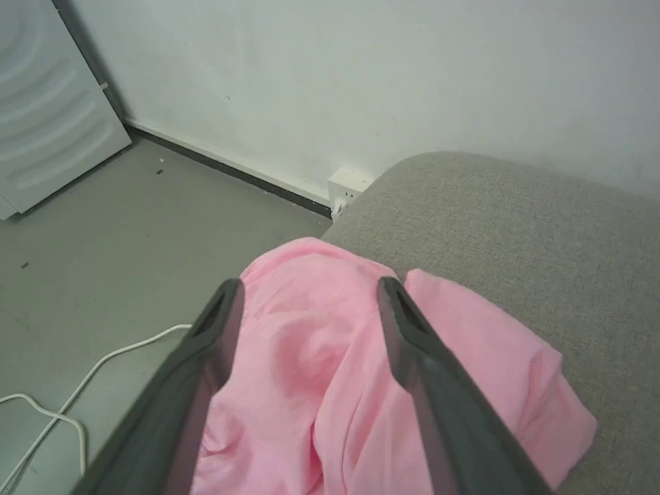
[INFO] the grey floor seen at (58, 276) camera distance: 0.785 m.
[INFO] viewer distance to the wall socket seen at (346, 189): 0.721 m.
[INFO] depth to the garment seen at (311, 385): 0.198 m.
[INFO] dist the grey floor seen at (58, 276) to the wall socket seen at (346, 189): 0.719 m.
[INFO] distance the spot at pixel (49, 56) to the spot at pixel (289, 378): 1.188 m.
